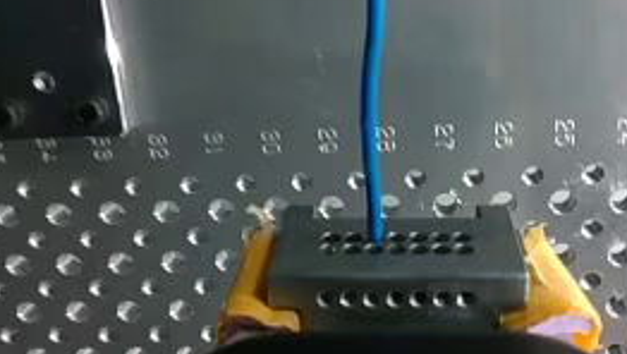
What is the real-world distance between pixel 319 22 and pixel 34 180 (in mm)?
119

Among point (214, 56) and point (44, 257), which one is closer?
point (214, 56)

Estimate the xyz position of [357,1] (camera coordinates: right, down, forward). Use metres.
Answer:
(0.014, -0.057, 0.230)

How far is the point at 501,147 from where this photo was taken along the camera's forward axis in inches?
9.37

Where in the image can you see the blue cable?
(372,27)

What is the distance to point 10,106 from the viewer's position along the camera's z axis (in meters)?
0.25

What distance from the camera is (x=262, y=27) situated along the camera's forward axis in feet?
0.78

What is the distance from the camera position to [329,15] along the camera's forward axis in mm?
233

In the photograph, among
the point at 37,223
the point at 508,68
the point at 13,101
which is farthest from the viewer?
the point at 37,223

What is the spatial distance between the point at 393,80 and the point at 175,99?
7.5cm

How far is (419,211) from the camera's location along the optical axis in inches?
9.86

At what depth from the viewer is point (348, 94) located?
9.48 inches

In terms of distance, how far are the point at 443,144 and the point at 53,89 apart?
133 mm

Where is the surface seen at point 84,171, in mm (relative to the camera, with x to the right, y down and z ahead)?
(-81, -2, 266)

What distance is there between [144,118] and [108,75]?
19mm

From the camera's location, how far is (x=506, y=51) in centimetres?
22.7

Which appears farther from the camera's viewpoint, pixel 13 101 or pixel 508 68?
pixel 13 101

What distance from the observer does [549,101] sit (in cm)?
23.0
